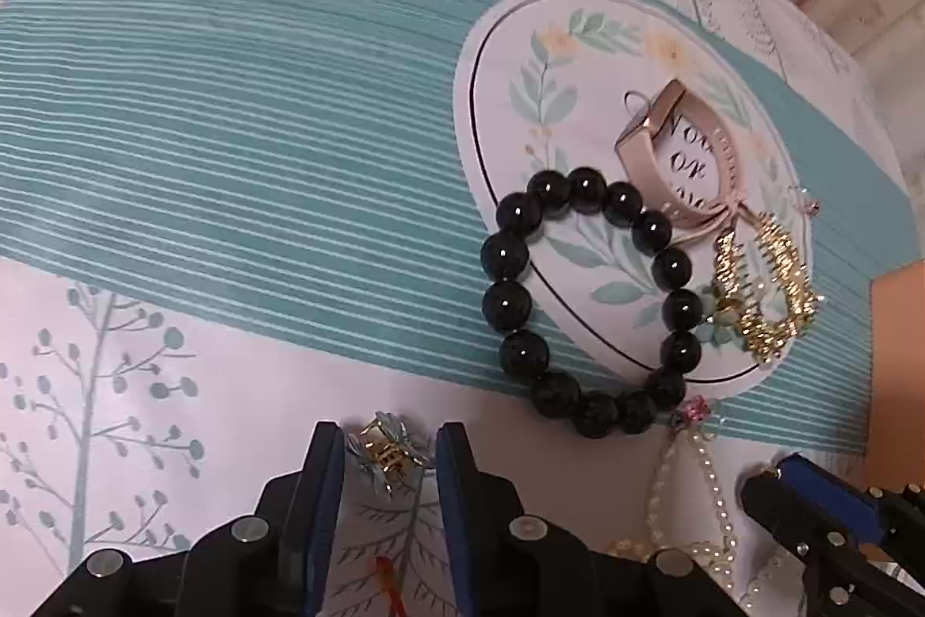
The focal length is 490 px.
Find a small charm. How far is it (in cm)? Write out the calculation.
Location: (384, 447)
Opposite edges: (363, 470), (416, 437)
Span in pixels = √((416 - 363)² + (470 - 437)²) = 62 px
True span ≈ 1.8 cm
Depth = focal length · true span / span in pixels = 490 · 1.8 / 62 = 14.2 cm
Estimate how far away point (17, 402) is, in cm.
12.2
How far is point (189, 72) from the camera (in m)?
0.155
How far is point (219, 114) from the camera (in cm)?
15.4
